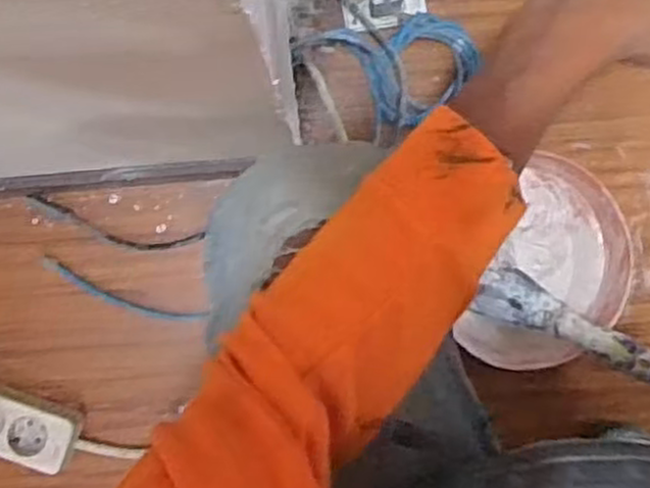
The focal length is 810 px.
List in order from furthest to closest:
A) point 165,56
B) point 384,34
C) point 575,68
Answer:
point 384,34 > point 575,68 > point 165,56

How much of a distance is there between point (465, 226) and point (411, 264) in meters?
0.034

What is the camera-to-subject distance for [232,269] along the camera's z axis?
1.562 feet

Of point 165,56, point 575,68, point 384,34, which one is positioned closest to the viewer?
point 165,56

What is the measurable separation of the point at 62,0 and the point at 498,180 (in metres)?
0.218

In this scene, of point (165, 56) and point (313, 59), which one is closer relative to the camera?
point (165, 56)

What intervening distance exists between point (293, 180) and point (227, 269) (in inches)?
2.57

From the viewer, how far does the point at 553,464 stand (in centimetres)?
41.0

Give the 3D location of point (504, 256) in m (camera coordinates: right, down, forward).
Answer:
(0.183, 0.012, 0.826)

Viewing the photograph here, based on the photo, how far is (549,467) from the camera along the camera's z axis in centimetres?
40.7

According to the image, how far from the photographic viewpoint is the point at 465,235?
1.283ft

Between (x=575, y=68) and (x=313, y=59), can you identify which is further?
(x=313, y=59)

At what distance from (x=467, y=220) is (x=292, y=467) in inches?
5.44

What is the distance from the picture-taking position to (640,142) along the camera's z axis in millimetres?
837

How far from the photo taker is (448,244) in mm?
388

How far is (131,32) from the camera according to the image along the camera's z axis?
11.82 inches

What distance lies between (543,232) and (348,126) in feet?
0.748

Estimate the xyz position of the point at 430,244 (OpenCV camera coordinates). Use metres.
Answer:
(0.050, 0.000, 0.382)

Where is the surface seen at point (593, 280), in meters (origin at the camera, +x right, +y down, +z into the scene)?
(0.273, 0.035, 0.828)

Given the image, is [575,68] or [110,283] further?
[110,283]

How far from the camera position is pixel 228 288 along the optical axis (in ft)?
1.570

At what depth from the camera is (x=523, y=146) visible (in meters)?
0.390

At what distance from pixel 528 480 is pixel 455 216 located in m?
0.132
